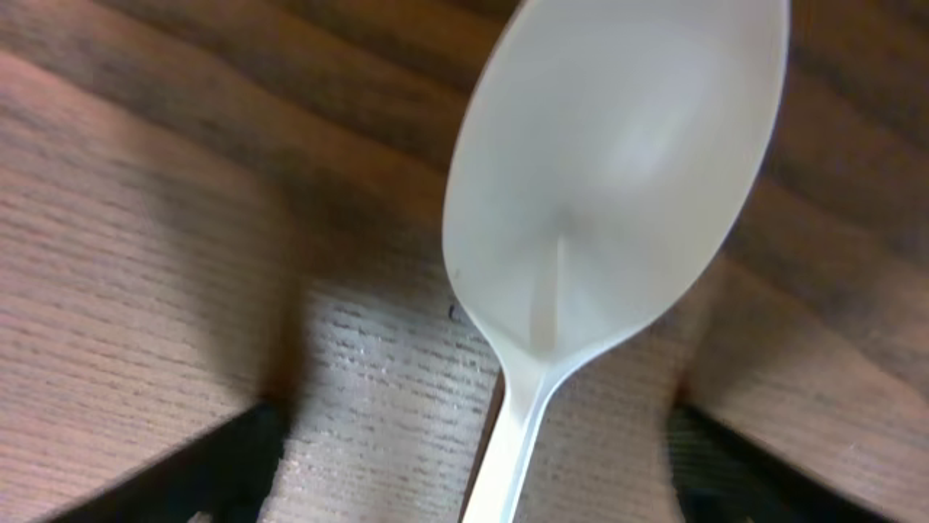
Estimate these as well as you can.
Input: Report the horizontal and vertical correction that brings the gripper in line with the spoon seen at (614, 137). (Unit: m) Leave out the unit. Count right and down as positive.
Output: (0.022, -0.059)
